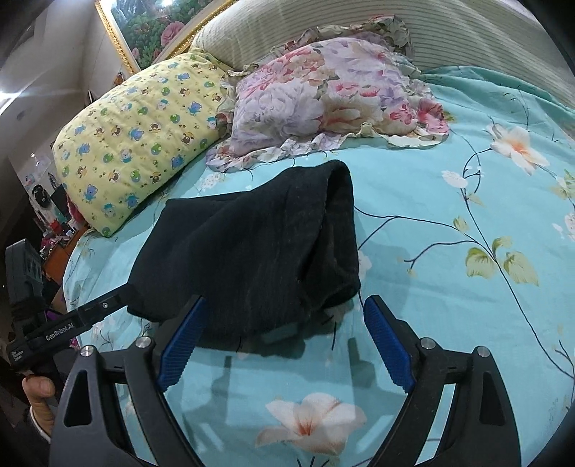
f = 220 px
<question>Please report the distance between the lens and the spot at 426,233. In inches, please. Number only.</question>
<answer>6.8</answer>
<question>how far the spot at 252,278 from the spot at 154,193
In inches, please. Number only.</question>
<answer>18.5</answer>
<question>What's the camera depth reading for the spot at 339,320 in inches? Number only.</question>
<answer>6.3</answer>
<question>Report the point-to-point distance between the spot at 311,267 and the spot at 292,177. In inches, please. Number only.</question>
<answer>2.8</answer>
<question>For this image, determine the depth of the spot at 311,267. In inches, please. Number only.</question>
<answer>4.8</answer>
<question>what is the distance from camera to the spot at 154,193 minus the distance to the spot at 252,278
In inches, please. Number only.</question>
<answer>13.0</answer>
<question>Please report the distance between the lens and the spot at 384,381. In inches, please. Number only.</question>
<answer>4.5</answer>
<question>Looking at this photo, what's the depth of the spot at 292,177 in inches? Number only.</question>
<answer>6.2</answer>
